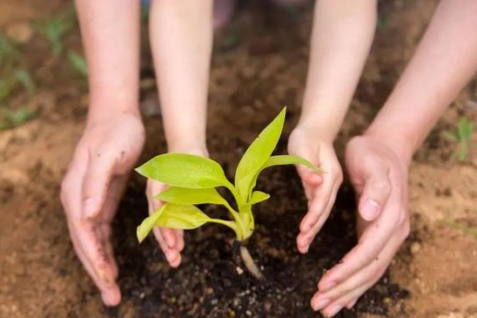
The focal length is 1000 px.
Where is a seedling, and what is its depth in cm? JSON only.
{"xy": [207, 183], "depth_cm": 87.7}
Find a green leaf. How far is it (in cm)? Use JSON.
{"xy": [184, 171], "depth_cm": 87.4}
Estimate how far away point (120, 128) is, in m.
1.040
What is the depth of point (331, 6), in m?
1.064
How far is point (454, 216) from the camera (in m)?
1.065
